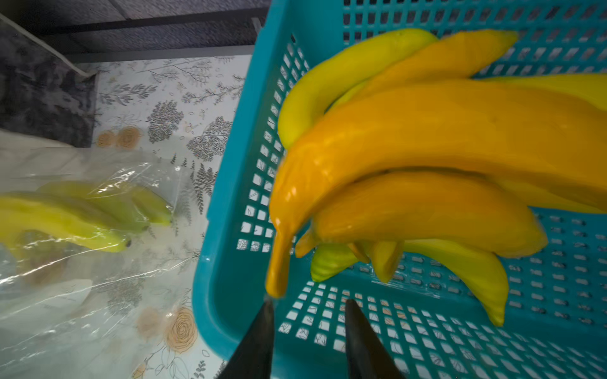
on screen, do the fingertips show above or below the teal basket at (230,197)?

below

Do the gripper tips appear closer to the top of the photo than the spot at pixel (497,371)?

yes

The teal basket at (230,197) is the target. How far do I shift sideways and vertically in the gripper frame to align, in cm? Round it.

5 cm left / 3 cm up

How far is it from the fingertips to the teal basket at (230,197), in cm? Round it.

8 cm

